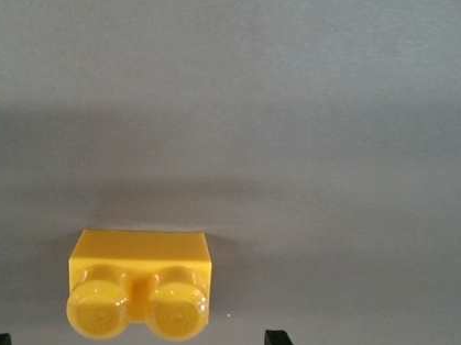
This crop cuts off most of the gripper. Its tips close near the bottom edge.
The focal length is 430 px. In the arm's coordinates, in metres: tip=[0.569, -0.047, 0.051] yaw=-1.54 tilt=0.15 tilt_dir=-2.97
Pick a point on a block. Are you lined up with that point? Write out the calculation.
Block: pixel (147, 278)
Where the gripper would land: (142, 311)
Gap right in the picture ≈ 0.002 m
Gap up in the picture ≈ 0.011 m
Picture right, in the arm's axes = (cos(yaw), sin(yaw)) = (cos(-1.54), sin(-1.54)) = (0.031, -1.000)
Picture up, in the arm's axes = (-sin(yaw), cos(yaw)) = (1.000, 0.031)
Move = gap right × picture right + gap up × picture up = 0.002 × (0.031, -1.000) + 0.011 × (1.000, 0.031) = (0.011, -0.002) m
New position = tip + move = (0.569, -0.047) + (0.011, -0.002) = (0.580, -0.049) m
Length of the move = √(0.011² + (-0.002)²) = 0.011 m
Lined up (within 0.02 m)? 0.011 < 0.02, so yes
